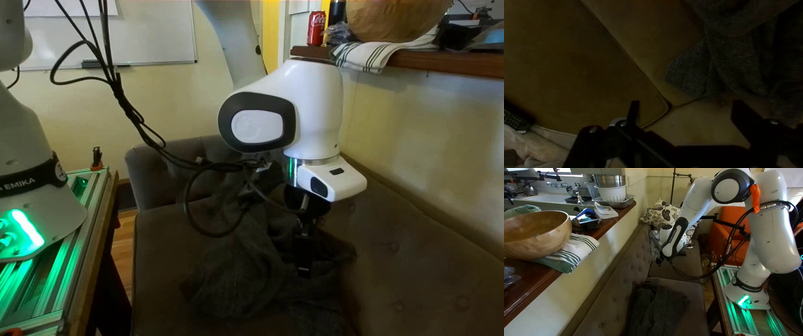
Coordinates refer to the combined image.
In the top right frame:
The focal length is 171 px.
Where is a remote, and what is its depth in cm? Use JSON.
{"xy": [514, 121], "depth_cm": 48.1}
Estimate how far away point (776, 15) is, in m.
0.264
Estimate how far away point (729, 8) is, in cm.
26.5
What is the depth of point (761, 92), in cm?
33.7
